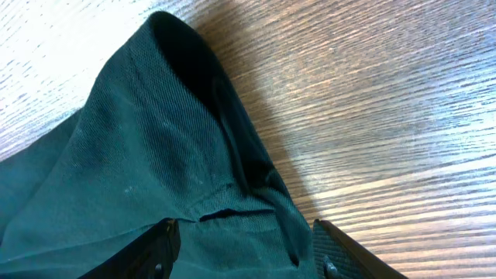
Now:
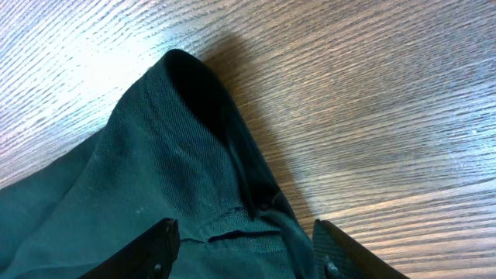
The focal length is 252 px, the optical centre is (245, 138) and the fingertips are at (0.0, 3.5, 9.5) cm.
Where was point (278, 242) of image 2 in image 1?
[272, 221]
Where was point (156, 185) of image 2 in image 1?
[144, 161]
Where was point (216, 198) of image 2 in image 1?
[207, 175]
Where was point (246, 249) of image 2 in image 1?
[239, 229]
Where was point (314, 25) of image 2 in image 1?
out of view
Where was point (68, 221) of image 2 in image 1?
[54, 201]
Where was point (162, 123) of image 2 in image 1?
[148, 92]
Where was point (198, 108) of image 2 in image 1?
[186, 76]
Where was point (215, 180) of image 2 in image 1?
[206, 155]
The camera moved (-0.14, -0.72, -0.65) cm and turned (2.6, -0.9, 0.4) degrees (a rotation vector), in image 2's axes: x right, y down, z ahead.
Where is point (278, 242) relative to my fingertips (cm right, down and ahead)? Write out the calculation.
Same point in image 1: (272, 221)
Lens distortion: small
Corrected for the turn = (272, 221) rotated by (-2.6, 0.9, -0.4) degrees = (277, 234)
Shift in y = 234 − 242 = -8 px, too small to triangulate
Depth ≈ 14.5 cm
Right of the camera = (x − centre x) × depth / focal length = (278 − 245) × 14.5 / 252 = 1.9 cm
Down from the camera = (y − centre y) × depth / focal length = (242 − 138) × 14.5 / 252 = 6.0 cm
Offset = (right, down, depth) − fingertips = (1.9, 6.0, 14.5) − (0.0, 3.5, 9.5) = (1.9, 2.5, 5.0) cm
Between the fingers? no
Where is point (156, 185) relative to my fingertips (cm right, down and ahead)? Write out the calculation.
Same point in image 1: (144, 161)
Lens distortion: small
Corrected for the turn = (144, 161) rotated by (-2.6, 0.9, -0.4) degrees = (148, 173)
Shift in y = 173 − 185 = -12 px
Pixels from centre = 173 − 138 = 35 px
Depth = (focal length × move down − pixels from centre × move ahead) / shift = (252 × (-0.72) − 35 × (-0.65)) / (-12) = (-181.44 − (-22.75)) / (-12) = -158.69 / (-12) = 13.2 cm
Right of the camera = (x − centre x) × depth / focal length = (156 − 245) × 13.2 / 252 = -4.7 cm
Down from the camera = (y − centre y) × depth / focal length = (185 − 138) × 13.2 / 252 = 2.5 cm
Offset = (right, down, depth) − fingertips = (-4.7, 2.5, 13.2) − (0.0, 3.5, 9.5) = (-4.7, -1.0, 3.7) cm
Between the fingers? no
